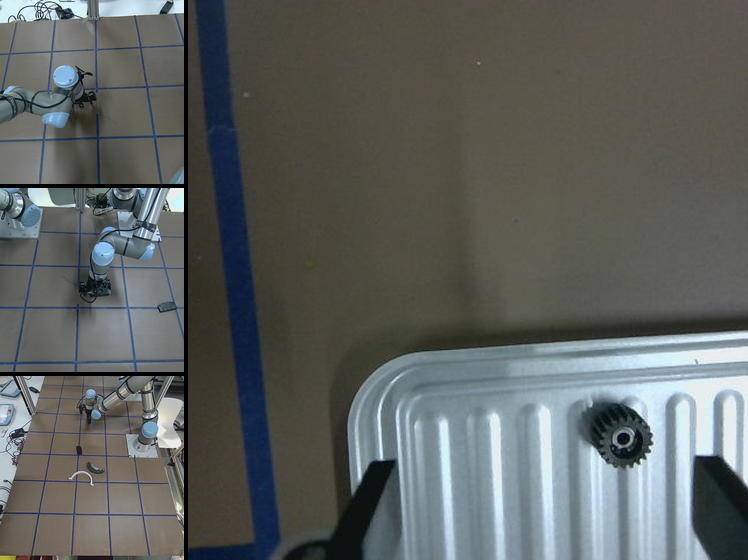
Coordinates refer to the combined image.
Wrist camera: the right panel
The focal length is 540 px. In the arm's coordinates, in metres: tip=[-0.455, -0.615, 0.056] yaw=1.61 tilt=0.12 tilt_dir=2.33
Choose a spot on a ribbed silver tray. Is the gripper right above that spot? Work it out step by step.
Ribbed silver tray: at (478, 443)
Going straight down, the gripper lands at: (520, 422)
Offset right in the picture ≈ -0.017 m
Offset up in the picture ≈ -0.007 m
Picture right, in the arm's axes = (cos(yaw), sin(yaw)) = (cos(1.61), sin(1.61)) = (-0.039, 0.999)
Picture up, in the arm's axes = (-sin(yaw), cos(yaw)) = (-0.999, -0.039)
Move = offset right × picture right + offset up × picture up = -0.017 × (-0.039, 0.999) + (-0.007) × (-0.999, -0.039) = (0.008, -0.017) m
New position = tip + move = (-0.455, -0.615) + (0.008, -0.017) = (-0.447, -0.632) m
Distance to move = √(0.008² + (-0.017)²) = 0.019 m
Lined up (within 0.02 m)? 0.019 < 0.02, so yes
